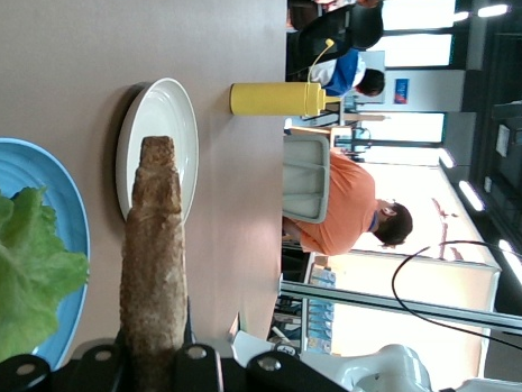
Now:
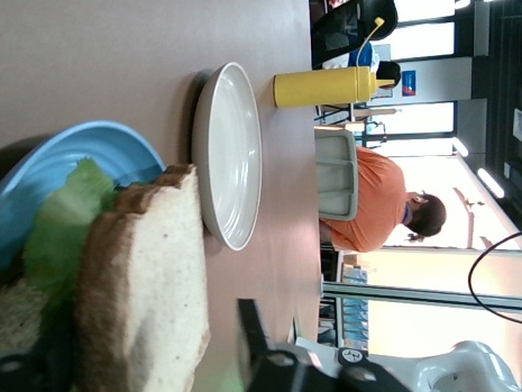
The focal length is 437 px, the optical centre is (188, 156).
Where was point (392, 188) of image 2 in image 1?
[362, 195]
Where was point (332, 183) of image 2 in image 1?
[304, 186]
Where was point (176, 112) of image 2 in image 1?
[101, 123]
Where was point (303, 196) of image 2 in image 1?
[264, 197]
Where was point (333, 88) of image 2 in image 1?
[285, 100]
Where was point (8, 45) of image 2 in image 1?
out of view
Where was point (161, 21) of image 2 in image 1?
[89, 43]
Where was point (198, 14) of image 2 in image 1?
[136, 32]
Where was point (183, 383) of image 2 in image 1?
hidden
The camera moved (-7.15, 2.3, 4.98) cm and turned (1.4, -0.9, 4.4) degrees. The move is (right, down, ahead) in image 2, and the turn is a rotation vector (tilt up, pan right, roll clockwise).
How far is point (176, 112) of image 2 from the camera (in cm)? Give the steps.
Same point in image 1: (101, 123)
Lens distortion: small
With the camera's turn undone = (101, 123) rotated by (-1.4, 0.9, -4.4) degrees = (106, 140)
Parallax in x = 106 - 176 = -70 px
Pixels from centre = 106 - 188 = -82 px
Depth = (focal length × move right - pixels from centre × move ahead) / parallax = (437 × (-7.15) - (-82) × 4.98) / (-70) = (-3124.55 - (-408.36)) / (-70) = -2716.19 / (-70) = 38.8 cm
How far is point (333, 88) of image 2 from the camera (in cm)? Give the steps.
Same point in image 1: (285, 100)
Lens distortion: small
With the camera's turn undone = (285, 100) rotated by (-1.4, 0.9, -4.4) degrees = (288, 103)
Parallax in x = 288 - 333 = -45 px
Pixels from centre = 288 - 188 = 100 px
Depth = (focal length × move right - pixels from centre × move ahead) / parallax = (437 × (-7.15) - 100 × 4.98) / (-45) = (-3124.55 - 498) / (-45) = -3622.55 / (-45) = 80.5 cm
